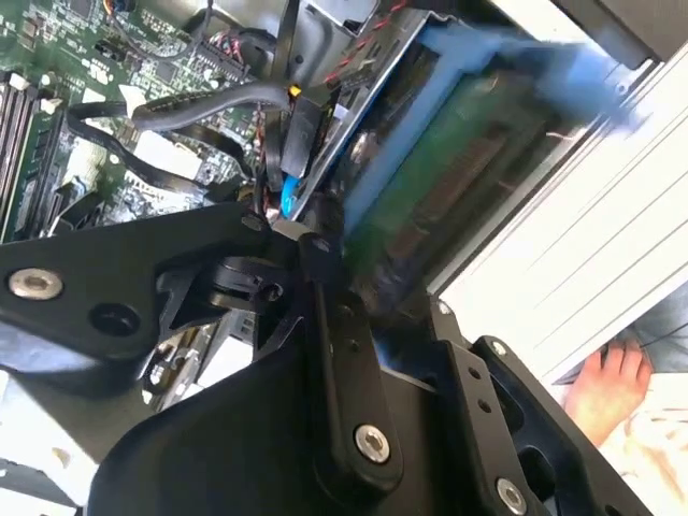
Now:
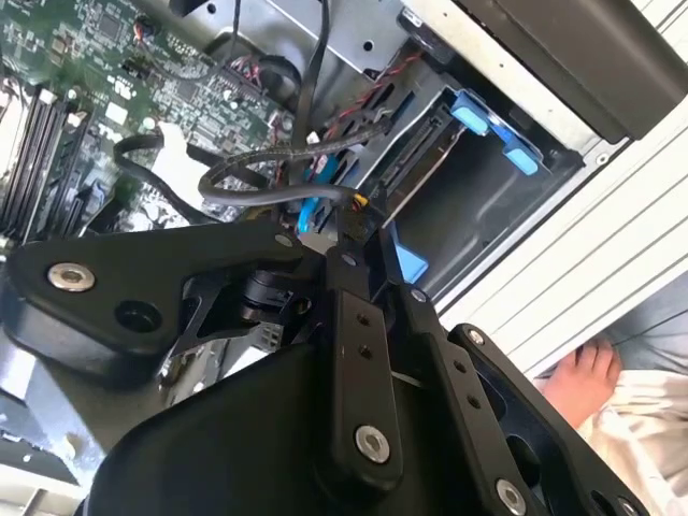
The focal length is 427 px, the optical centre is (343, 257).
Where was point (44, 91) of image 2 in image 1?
[14, 76]
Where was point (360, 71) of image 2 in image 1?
[340, 24]
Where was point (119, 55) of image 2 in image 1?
[93, 36]
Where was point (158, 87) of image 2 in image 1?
[135, 69]
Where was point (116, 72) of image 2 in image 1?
[91, 55]
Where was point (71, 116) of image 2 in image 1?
[44, 102]
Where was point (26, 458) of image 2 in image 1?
[1, 473]
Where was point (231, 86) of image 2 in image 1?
[211, 64]
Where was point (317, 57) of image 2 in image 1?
[291, 8]
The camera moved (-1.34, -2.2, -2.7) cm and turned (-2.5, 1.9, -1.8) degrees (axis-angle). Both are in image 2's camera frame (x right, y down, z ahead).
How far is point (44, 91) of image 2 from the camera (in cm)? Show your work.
Match in image 1: (14, 76)
Lens distortion: small
Corrected for the turn = (14, 76) rotated by (2.5, -1.9, 1.8) degrees = (-10, 37)
Disparity in x = -10 − 44 = -54 px
Pixels from centre = -10 − 343 = -353 px
Depth = (focal length × move right − pixels from centre × move ahead) ÷ disparity = (427 × (-1.34) − (-353) × (-2.7)) ÷ (-54) = (-572.18 − 953.1) ÷ (-54) = -1525.28 ÷ (-54) = 28.2 cm
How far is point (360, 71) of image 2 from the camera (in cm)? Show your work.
Match in image 1: (340, 24)
Lens distortion: small
Corrected for the turn = (340, 24) rotated by (2.5, -1.9, 1.8) degrees = (333, -1)
Disparity in y = -1 − 71 = -72 px
Pixels from centre = -1 − 257 = -258 px
Depth = (focal length × move down − pixels from centre × move ahead) ÷ disparity = (427 × (-2.2) − (-258) × (-2.7)) ÷ (-72) = (-939.4 − 696.6) ÷ (-72) = -1636 ÷ (-72) = 22.7 cm
